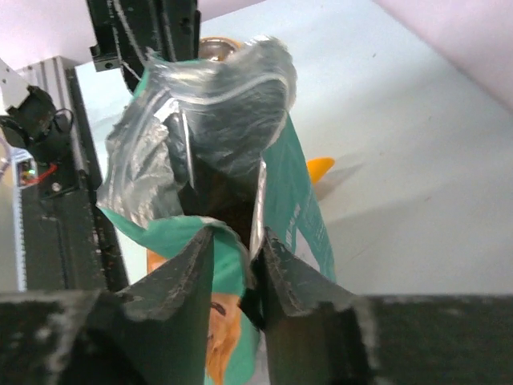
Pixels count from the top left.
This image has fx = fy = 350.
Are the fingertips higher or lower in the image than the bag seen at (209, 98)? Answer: Lower.
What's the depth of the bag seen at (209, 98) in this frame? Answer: Approx. 19.0 centimeters.
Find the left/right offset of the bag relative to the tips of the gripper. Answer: 1.5 centimeters left.
